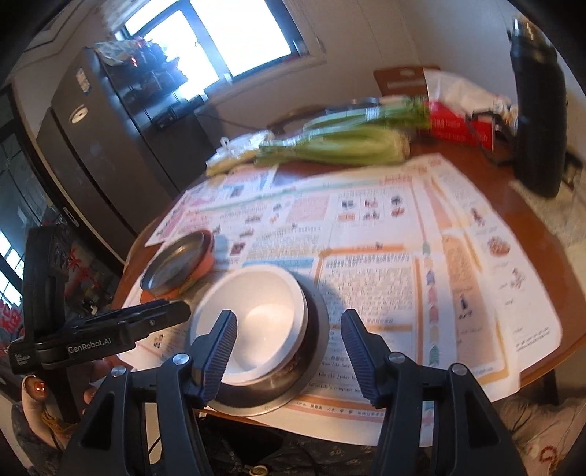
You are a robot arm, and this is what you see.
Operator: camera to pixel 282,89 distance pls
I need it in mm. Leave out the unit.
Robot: 1120
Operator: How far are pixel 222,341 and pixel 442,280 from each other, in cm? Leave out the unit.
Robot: 20.5
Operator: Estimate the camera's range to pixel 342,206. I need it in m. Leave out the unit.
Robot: 0.322
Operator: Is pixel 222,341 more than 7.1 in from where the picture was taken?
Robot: No
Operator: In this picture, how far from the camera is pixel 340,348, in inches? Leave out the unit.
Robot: 7.4
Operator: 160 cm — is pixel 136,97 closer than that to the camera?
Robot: Yes
